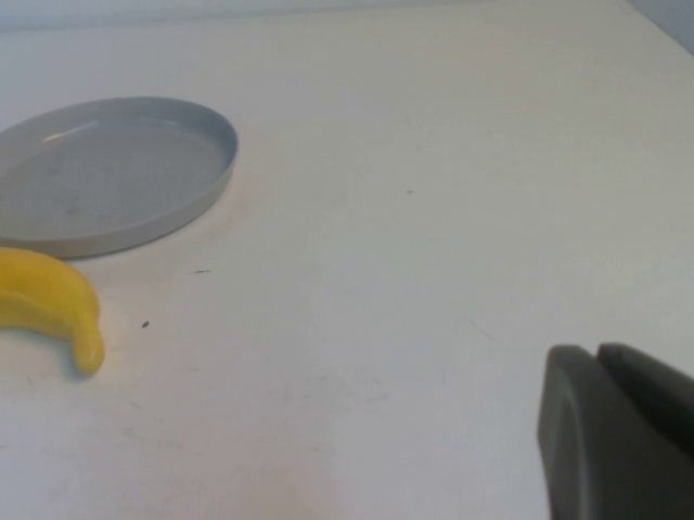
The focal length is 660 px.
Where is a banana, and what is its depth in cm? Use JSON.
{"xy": [47, 297], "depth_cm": 32.9}
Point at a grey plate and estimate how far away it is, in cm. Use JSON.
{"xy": [106, 176], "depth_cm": 46.8}
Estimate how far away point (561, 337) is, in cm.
33.2
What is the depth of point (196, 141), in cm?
50.5
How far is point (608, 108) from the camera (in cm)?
53.7
